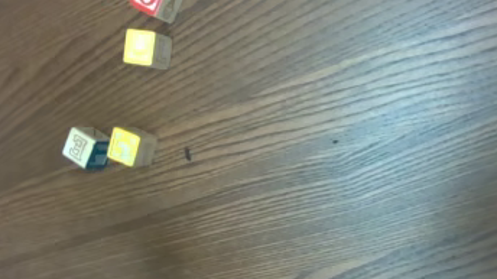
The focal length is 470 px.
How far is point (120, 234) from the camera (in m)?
0.475
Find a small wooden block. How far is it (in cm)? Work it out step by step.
Pixel: (133, 143)
Endpoints: (109, 142), (153, 152)
Size in pixels = √((153 − 109)² + (152 − 142)²) = 45 px
True size ≈ 4.0 cm
Distance = focal length × true size ÷ size in pixels = 470 × 4.0 ÷ 45 = 41.8 cm
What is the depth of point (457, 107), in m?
0.368
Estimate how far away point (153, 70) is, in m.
0.447
